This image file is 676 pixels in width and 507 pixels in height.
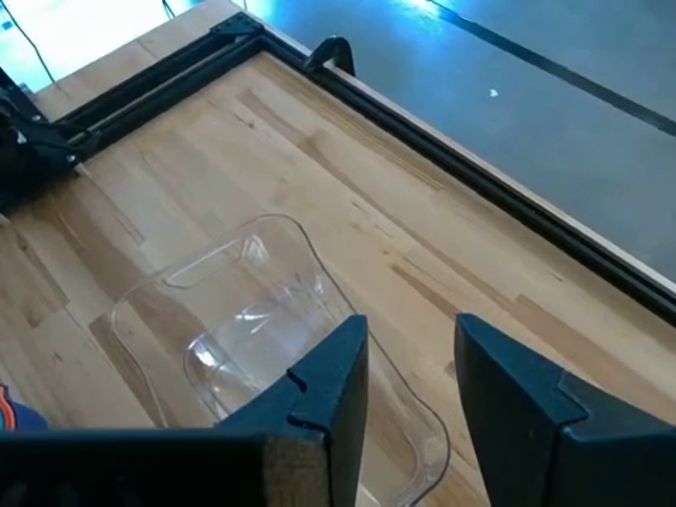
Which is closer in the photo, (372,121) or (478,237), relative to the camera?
(478,237)

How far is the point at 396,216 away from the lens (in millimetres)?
517

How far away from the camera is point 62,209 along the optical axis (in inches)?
22.99

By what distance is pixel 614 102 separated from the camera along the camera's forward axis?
1.696 metres

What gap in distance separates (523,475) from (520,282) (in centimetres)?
41.9

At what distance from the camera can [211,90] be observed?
668 millimetres

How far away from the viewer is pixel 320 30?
2163mm

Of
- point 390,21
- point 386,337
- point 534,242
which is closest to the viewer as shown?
point 386,337

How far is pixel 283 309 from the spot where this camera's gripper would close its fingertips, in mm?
377

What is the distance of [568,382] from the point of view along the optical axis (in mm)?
69

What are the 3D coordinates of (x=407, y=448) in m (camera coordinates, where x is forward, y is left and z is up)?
(0.391, -0.061, -0.170)

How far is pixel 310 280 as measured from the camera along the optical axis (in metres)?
0.489

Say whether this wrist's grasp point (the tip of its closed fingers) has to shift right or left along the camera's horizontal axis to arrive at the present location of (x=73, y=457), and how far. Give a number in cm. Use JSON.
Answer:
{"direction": "left", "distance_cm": 3.9}

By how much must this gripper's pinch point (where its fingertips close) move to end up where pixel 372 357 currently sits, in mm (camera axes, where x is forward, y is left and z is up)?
(330, -15, -81)

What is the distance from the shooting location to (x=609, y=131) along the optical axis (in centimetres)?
162.6

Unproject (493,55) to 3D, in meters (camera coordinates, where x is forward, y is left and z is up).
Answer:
(1.919, -0.674, 0.855)

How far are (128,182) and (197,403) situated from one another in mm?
309

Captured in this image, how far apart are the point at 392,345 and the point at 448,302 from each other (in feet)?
0.241

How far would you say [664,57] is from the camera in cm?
179.4

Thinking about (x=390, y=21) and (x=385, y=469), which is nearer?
(x=385, y=469)

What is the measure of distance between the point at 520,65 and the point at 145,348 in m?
1.915

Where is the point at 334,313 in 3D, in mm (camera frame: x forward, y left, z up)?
(466, 3, -61)

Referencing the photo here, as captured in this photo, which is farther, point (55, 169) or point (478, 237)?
point (55, 169)

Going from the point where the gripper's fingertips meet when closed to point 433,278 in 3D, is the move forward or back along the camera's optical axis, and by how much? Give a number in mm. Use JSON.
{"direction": "forward", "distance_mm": 363}

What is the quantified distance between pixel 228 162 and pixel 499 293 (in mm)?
367

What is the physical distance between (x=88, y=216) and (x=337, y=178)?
30.5cm

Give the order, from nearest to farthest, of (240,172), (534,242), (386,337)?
1. (386,337)
2. (534,242)
3. (240,172)
